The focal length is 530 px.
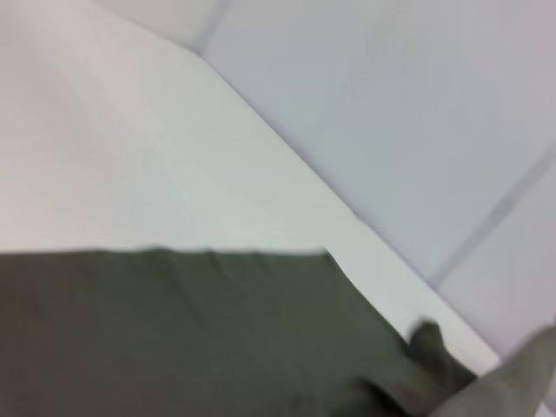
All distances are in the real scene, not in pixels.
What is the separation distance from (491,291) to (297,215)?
0.363 meters

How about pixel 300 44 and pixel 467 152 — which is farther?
pixel 300 44

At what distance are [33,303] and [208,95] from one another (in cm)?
79.7

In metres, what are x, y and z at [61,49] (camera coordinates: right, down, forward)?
(-0.292, -0.225, 0.741)

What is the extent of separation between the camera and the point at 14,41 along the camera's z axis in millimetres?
659

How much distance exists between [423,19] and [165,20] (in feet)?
1.823

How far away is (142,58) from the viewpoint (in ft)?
3.182

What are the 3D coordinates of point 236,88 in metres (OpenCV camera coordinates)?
(-0.084, -0.293, 1.257)

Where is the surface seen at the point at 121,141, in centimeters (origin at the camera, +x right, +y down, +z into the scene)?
(-17.6, -8.2, 61.8)

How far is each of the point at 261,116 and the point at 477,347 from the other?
26.08 inches

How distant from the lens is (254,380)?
1.321ft

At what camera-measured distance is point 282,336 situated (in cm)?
47.8

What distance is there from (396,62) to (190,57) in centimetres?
49.1

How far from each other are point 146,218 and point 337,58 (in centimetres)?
72.5

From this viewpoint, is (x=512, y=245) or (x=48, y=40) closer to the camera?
(x=48, y=40)

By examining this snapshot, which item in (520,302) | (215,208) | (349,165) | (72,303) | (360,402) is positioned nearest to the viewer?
(72,303)

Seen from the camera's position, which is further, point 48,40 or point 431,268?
point 431,268

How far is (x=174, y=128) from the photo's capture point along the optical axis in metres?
0.774

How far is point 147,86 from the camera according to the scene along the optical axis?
0.853 metres

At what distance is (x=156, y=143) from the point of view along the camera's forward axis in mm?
680

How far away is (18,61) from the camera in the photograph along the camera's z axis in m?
0.618

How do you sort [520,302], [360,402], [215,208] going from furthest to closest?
[520,302] > [215,208] > [360,402]

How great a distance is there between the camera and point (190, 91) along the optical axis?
0.998 metres
